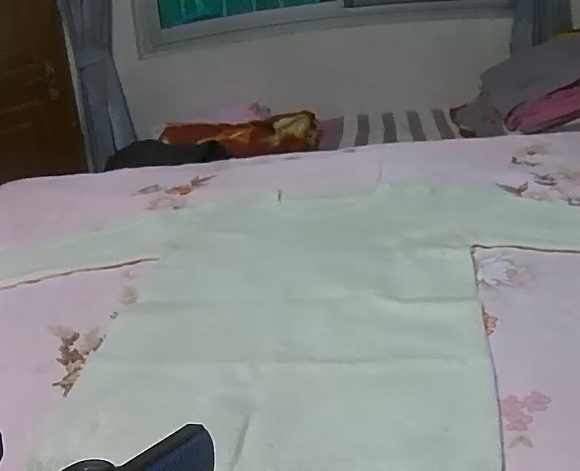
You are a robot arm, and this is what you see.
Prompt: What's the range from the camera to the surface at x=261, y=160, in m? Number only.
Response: 0.980

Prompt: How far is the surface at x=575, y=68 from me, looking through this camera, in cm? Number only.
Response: 154.6

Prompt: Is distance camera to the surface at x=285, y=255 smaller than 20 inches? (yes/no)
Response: no

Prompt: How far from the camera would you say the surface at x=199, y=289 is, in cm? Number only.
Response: 59.3

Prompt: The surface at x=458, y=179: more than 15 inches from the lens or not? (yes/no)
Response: yes

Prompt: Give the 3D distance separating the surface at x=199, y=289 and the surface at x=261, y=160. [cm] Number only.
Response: 43.0

